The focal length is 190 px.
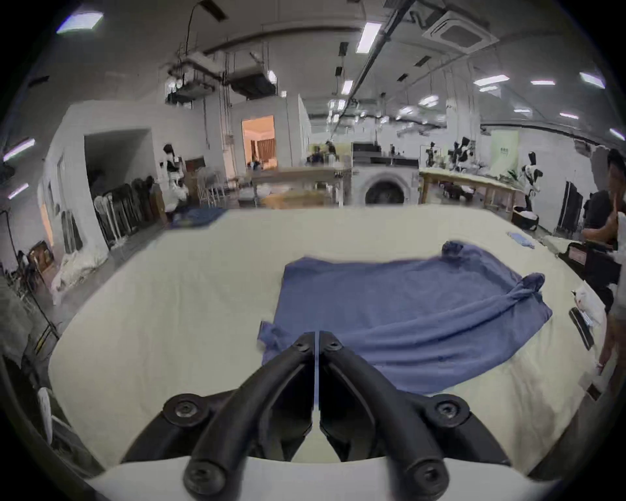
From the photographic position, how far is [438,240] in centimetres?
54.6

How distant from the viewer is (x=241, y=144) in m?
5.281

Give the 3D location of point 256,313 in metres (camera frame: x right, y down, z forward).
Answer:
(-0.103, 0.115, 0.316)

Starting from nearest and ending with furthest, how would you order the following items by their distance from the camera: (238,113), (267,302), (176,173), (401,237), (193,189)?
(267,302)
(401,237)
(176,173)
(193,189)
(238,113)

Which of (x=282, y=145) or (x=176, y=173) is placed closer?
(x=176, y=173)

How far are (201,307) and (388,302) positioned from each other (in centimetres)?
37.3

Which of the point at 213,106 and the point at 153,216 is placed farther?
the point at 213,106

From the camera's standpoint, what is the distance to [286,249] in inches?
20.96

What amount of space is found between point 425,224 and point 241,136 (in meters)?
6.496

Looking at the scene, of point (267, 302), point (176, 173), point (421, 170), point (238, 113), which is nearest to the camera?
point (267, 302)

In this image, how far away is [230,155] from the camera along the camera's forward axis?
520.9 centimetres

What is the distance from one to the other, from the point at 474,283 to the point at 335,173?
54.22 inches

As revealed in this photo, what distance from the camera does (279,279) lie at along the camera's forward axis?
408mm

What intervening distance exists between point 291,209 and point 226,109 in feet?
20.299

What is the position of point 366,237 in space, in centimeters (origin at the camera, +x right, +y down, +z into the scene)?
(17.2, -4.5, 58.6)

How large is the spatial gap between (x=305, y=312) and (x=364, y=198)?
4.271 ft

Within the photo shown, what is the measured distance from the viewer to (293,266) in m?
0.408

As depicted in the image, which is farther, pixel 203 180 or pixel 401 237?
pixel 203 180

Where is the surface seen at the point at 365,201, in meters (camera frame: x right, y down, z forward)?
(0.430, -0.403, 1.444)

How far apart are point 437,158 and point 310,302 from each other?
278.69 inches

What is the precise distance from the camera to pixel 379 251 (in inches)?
19.74

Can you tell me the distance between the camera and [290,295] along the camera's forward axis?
0.357 m

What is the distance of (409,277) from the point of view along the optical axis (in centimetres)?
38.8
